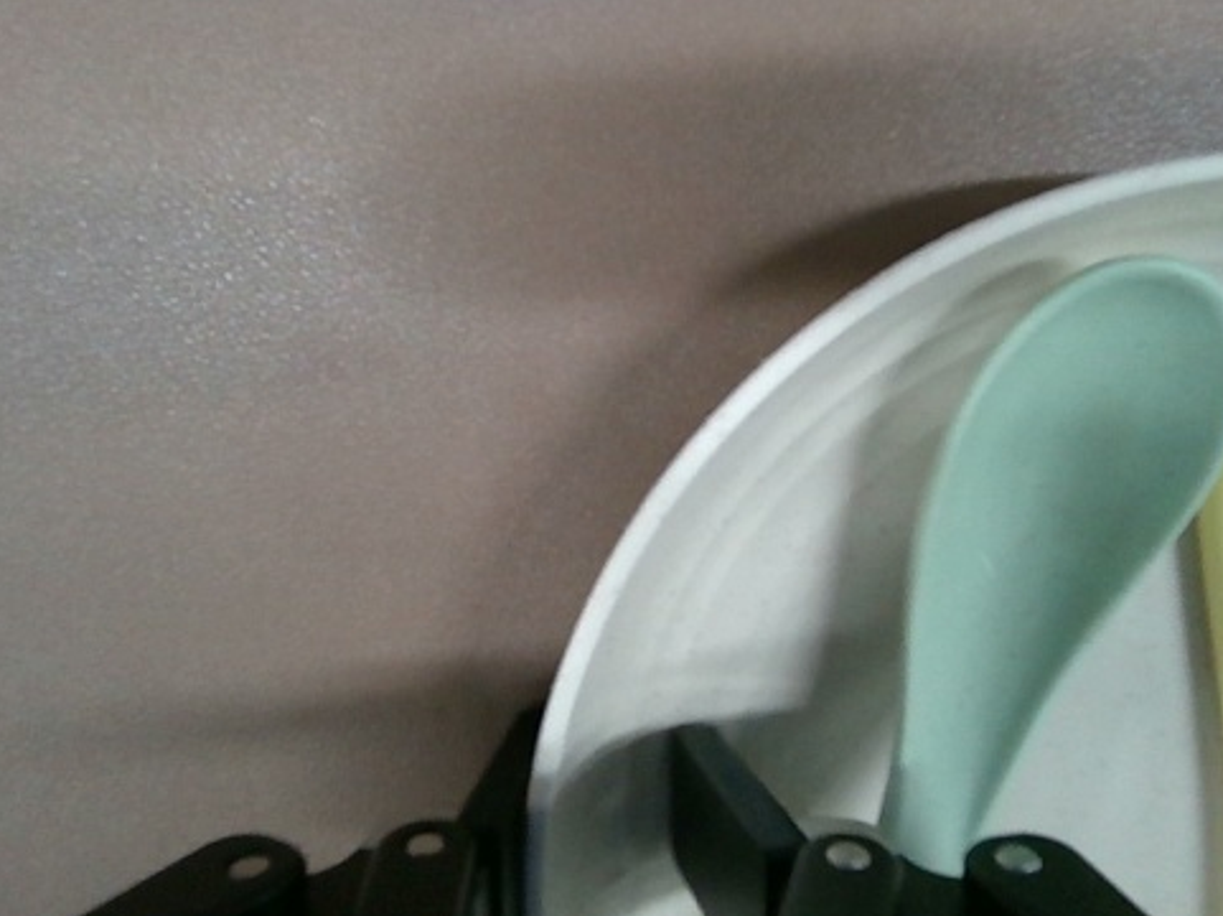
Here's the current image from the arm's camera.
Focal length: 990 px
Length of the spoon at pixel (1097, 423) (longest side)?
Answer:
7.1 centimeters
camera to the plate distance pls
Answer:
14.0 centimeters
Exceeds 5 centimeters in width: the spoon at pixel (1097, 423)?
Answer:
No
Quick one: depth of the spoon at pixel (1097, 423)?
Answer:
12.9 centimeters
